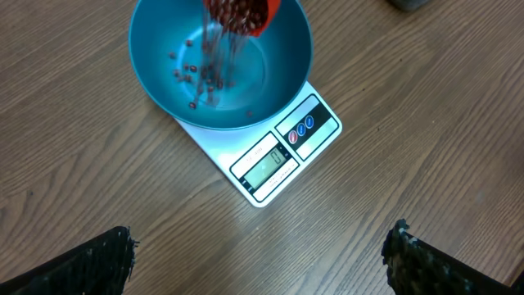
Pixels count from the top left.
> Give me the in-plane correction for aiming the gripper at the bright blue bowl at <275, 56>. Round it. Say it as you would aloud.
One centimetre right, three centimetres up.
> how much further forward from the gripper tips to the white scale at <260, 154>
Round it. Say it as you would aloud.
Twenty-one centimetres.
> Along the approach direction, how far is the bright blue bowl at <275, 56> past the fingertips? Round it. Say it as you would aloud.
Twenty-five centimetres.
